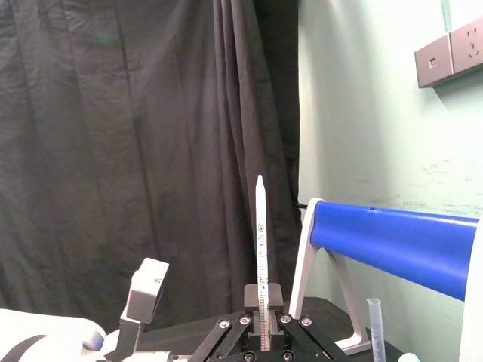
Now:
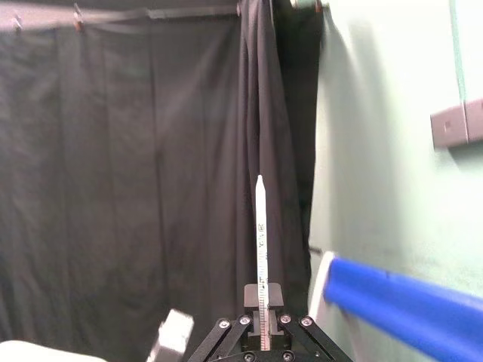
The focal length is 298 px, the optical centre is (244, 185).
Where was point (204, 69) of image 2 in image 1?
[176, 24]
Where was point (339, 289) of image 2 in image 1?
[325, 233]
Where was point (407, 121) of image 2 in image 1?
[391, 63]
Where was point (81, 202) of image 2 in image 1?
[61, 177]
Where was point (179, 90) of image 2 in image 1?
[151, 50]
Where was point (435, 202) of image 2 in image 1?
[422, 145]
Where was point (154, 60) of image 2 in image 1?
[121, 18]
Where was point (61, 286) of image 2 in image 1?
[53, 262]
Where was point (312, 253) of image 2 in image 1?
[302, 209]
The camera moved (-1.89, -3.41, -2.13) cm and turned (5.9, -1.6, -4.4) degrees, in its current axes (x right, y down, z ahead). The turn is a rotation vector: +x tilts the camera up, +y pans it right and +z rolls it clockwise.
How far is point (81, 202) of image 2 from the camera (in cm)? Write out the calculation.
In image 1: (61, 177)
Lens distortion: small
Without the rotation = (61, 177) rotated by (-5.9, 1.6, 4.4) degrees = (72, 194)
Parallax in x = 72 - 81 = -9 px, too small to triangulate
Depth by eye: about 115.9 cm
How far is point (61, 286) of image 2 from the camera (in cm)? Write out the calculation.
In image 1: (53, 262)
Lens distortion: small
Without the rotation = (53, 262) rotated by (-5.9, 1.6, 4.4) degrees = (53, 279)
Parallax in x = 53 - 61 = -8 px, too small to triangulate
Depth by eye: about 113.1 cm
